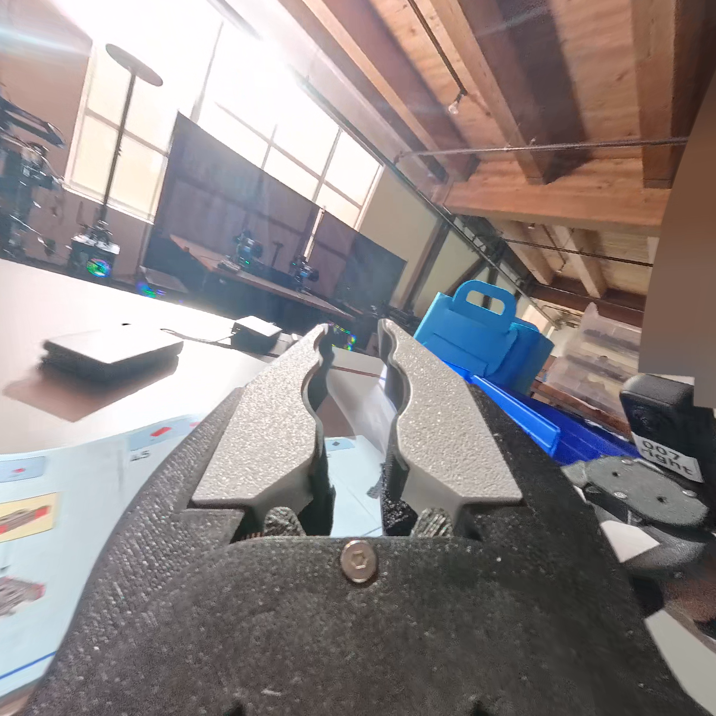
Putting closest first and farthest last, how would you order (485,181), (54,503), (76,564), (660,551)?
(76,564) → (54,503) → (660,551) → (485,181)

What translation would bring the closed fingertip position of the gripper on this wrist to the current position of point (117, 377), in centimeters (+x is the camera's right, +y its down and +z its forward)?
(-22.8, 3.5, 13.2)

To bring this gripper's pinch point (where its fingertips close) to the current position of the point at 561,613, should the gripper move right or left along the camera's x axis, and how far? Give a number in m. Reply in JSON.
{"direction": "right", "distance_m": 0.030}

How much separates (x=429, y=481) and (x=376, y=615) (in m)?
0.028

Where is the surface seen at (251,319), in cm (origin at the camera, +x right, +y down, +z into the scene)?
(-21.7, -7.9, 61.2)

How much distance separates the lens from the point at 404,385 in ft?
0.319

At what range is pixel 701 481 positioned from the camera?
0.699ft

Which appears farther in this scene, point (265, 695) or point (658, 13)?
point (658, 13)

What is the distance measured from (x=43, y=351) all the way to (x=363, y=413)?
1.216 feet

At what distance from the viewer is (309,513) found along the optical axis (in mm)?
225

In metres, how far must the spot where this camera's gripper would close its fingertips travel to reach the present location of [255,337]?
0.435

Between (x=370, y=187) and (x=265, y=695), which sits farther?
(x=370, y=187)

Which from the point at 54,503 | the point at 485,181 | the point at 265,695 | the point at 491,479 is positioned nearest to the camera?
the point at 265,695

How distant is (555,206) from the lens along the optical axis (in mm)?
3717

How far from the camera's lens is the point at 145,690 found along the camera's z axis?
0.038 meters

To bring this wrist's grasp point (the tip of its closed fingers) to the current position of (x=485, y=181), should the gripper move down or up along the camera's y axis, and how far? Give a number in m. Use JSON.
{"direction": "up", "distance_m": 2.590}

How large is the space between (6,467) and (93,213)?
370.6cm

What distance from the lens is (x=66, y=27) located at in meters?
2.324

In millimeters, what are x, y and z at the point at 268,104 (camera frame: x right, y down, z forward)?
(-995, -2806, 3332)

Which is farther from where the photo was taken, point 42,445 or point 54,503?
point 42,445

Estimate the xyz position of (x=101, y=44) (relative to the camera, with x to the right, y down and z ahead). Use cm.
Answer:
(-211.0, -257.3, 246.9)

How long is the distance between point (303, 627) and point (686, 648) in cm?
45.4

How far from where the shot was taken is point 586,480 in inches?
9.76

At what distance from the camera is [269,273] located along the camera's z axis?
2.556 m

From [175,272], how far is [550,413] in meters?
2.973

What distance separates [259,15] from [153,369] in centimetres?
424.3

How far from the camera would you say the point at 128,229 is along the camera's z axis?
286.4 centimetres
